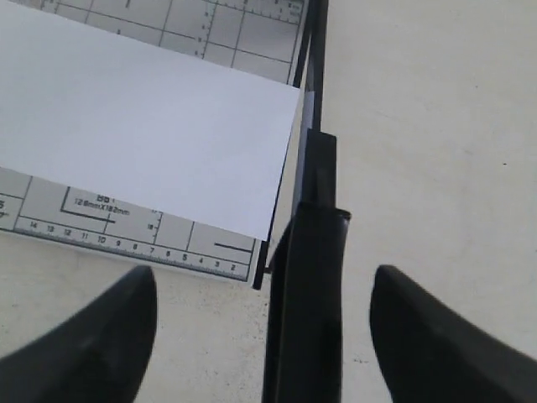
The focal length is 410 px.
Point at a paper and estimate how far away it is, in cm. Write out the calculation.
Pixel: (174, 133)
Edge pixels: (111, 196), (153, 46)
Size in pixels = sqrt((153 - 111)^2 + (196 - 46)^2) = 156 px
Actual size ≈ 10.3 cm
Depth = focal length * actual size / size in pixels = 410 * 10.3 / 156 = 27.1 cm
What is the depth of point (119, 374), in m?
0.088
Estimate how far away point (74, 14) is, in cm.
27.6
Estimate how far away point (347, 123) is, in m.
0.322
